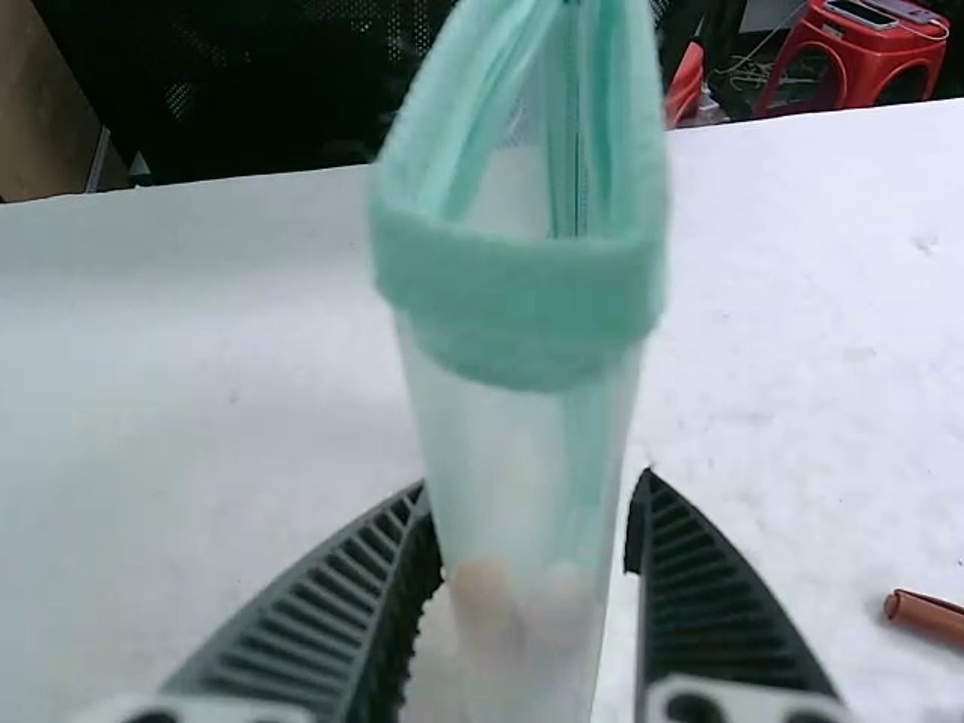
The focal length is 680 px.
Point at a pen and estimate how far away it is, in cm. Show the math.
Pixel: (922, 612)
Edges: (921, 633), (933, 596)
Size in pixels = √((933 − 921)² + (633 − 596)²) = 39 px
Physical size ≈ 1.5 cm
Distance = focal length × physical size / size in pixels = 680 × 1.5 / 39 = 26.2 cm
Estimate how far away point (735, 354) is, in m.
0.370
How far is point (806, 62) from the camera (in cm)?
187.7
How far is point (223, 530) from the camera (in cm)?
29.6
